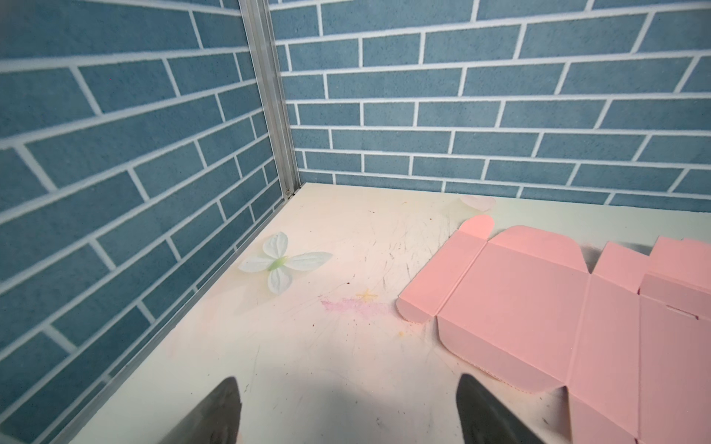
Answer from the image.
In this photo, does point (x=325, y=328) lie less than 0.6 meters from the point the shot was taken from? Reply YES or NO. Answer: YES.
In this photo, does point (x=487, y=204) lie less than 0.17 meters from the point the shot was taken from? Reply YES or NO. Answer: NO.
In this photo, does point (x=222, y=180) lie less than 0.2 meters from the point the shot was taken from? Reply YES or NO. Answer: NO.
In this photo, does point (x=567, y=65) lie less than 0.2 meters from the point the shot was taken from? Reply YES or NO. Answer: NO.
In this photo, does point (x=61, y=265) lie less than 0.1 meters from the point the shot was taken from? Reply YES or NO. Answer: NO.
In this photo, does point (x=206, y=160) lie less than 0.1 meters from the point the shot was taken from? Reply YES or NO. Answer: NO.
